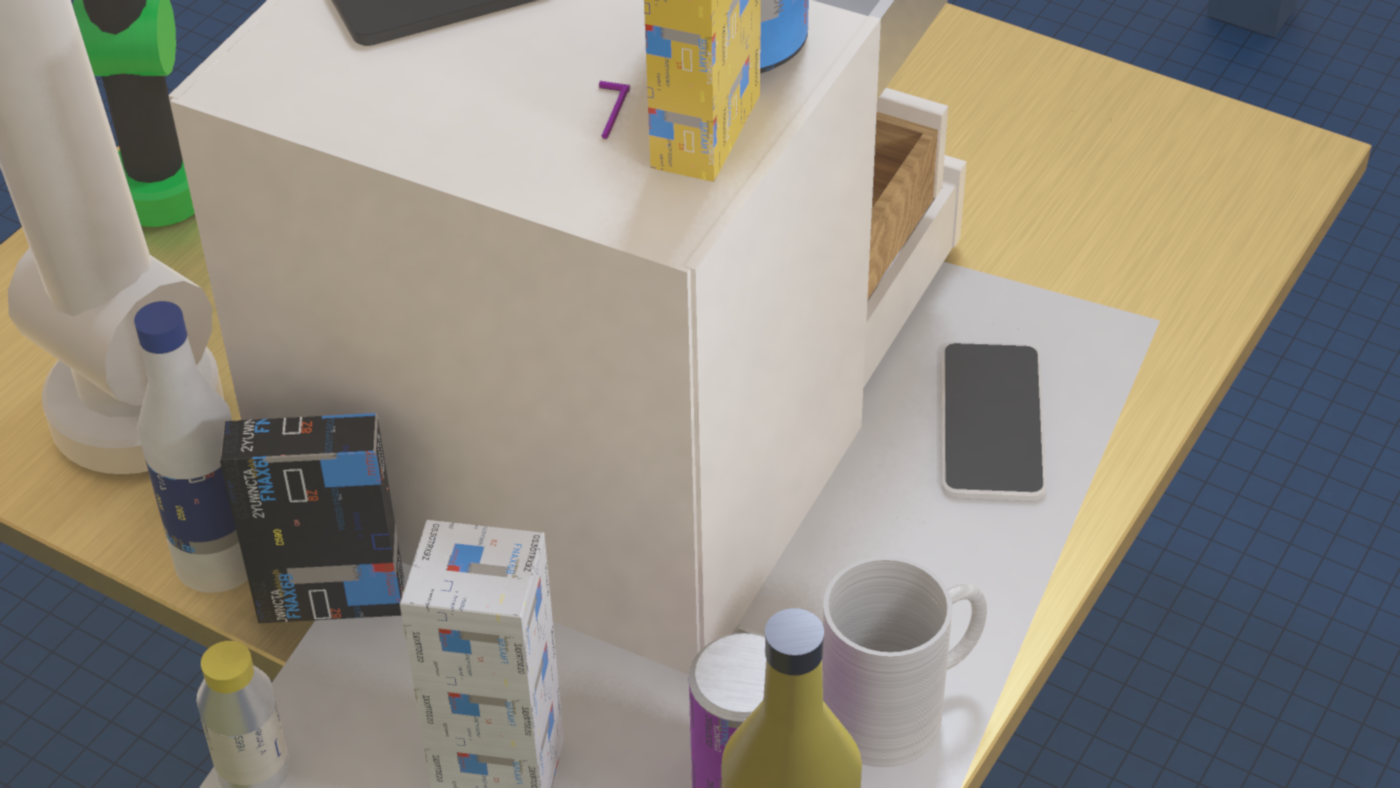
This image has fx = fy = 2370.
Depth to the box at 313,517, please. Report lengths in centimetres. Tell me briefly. Depth: 152 cm.
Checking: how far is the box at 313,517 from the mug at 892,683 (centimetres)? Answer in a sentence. They're about 39 cm apart.
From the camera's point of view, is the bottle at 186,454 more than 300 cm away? No
